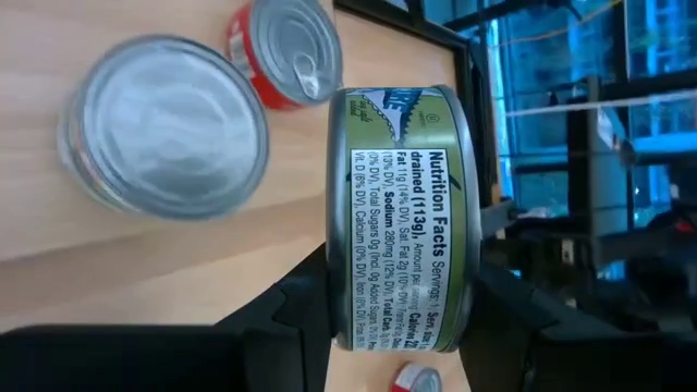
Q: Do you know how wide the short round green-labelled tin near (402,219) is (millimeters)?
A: 32 mm
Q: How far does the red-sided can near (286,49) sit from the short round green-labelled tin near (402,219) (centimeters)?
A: 20.6 cm
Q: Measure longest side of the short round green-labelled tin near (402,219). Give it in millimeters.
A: 63 mm
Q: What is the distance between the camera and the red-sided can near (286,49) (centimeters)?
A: 23.9 cm
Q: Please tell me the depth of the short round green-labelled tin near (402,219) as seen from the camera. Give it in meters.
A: 0.071 m
